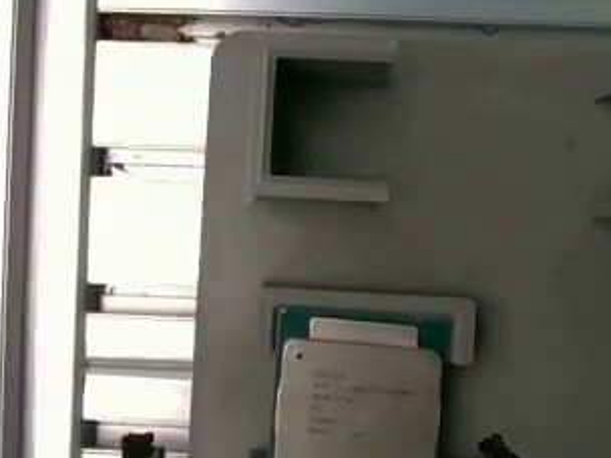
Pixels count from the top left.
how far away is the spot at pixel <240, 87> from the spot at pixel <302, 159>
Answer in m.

0.027 m

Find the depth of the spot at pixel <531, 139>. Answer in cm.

22.5 cm

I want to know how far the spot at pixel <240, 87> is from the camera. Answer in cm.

22.3 cm

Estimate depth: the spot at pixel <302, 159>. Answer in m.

0.225 m

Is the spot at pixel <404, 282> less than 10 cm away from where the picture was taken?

no

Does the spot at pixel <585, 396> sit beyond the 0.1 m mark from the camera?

yes

